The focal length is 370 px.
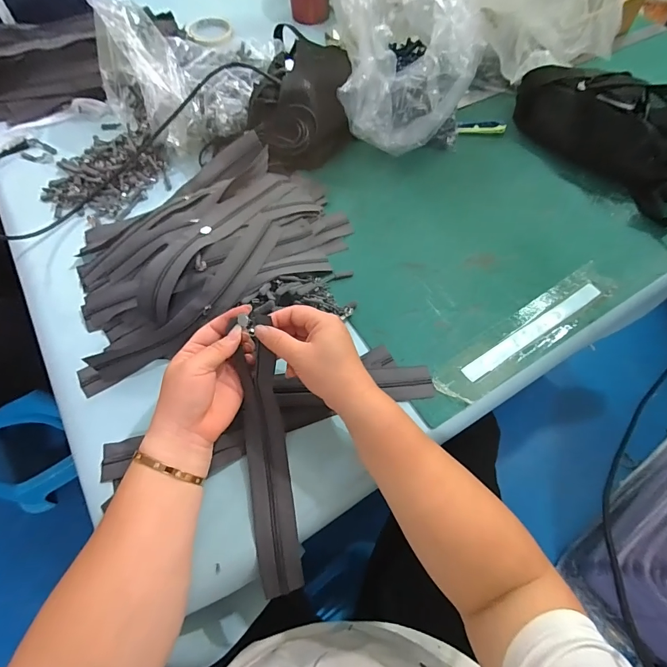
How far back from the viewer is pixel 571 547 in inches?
35.00

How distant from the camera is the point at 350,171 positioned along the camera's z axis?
60.1cm

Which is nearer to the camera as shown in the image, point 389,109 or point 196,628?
point 196,628

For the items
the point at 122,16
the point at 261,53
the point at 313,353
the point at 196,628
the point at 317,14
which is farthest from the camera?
the point at 317,14

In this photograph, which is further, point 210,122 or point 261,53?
point 261,53

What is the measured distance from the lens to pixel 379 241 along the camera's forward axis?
1.730ft

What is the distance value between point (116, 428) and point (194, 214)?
0.264 m

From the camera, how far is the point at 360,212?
22.06 inches

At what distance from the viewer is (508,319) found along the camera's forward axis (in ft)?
1.446

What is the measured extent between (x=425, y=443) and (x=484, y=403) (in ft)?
0.410

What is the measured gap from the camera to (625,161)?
0.525 meters

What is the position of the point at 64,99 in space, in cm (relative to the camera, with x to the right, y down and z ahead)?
(-45.5, -39.5, 68.3)

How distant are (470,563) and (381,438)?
0.125 metres

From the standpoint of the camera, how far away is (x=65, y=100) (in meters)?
0.685

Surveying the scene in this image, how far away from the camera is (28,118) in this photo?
681mm

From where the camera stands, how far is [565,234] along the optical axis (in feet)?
1.651

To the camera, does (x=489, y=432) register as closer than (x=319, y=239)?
No

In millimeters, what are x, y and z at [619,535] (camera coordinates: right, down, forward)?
(677, 477, 825)

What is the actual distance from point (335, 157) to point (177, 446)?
485 millimetres

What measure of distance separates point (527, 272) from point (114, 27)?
649 millimetres

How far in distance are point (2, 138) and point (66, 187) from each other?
17.7cm

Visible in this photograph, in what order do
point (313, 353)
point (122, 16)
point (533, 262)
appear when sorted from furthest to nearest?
1. point (122, 16)
2. point (533, 262)
3. point (313, 353)

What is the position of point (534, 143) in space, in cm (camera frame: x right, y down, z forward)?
(31.9, -29.9, 59.4)
